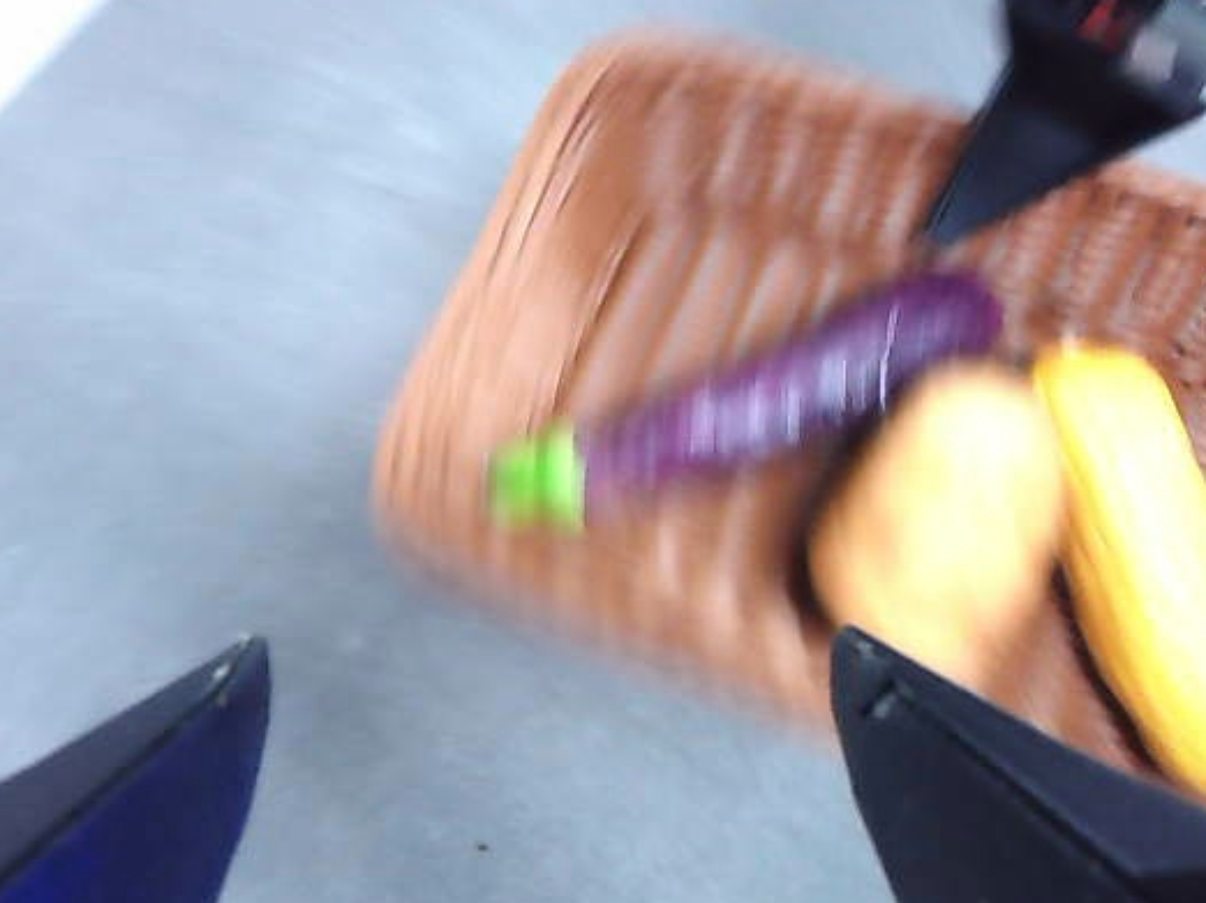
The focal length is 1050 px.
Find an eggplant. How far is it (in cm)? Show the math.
Location: (835, 377)
Endpoints: (730, 371), (766, 458)
Apparent size = sqrt((766 - 730)^2 + (458 - 371)^2) = 94 px
True size: about 3.1 cm
Distance from the camera = focal length * true size / apparent size = 1050 * 3.1 / 94 = 34.6 cm
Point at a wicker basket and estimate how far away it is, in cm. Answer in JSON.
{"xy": [701, 197], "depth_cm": 40.0}
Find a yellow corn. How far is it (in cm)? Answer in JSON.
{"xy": [1172, 624], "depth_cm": 30.0}
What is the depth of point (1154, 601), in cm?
30.3
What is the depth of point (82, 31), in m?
0.690
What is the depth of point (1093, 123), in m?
0.306
